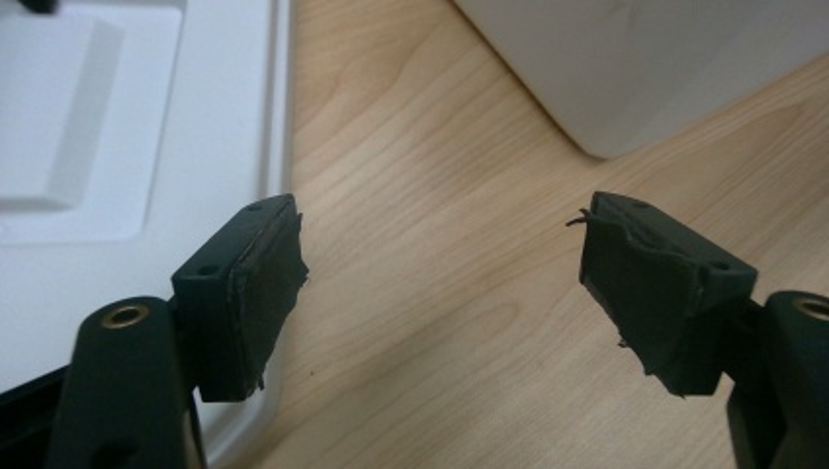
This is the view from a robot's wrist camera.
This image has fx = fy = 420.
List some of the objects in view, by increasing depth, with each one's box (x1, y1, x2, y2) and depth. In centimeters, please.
white plastic box: [456, 0, 829, 158]; 14.6 cm
white plastic tray: [0, 0, 293, 467]; 15.1 cm

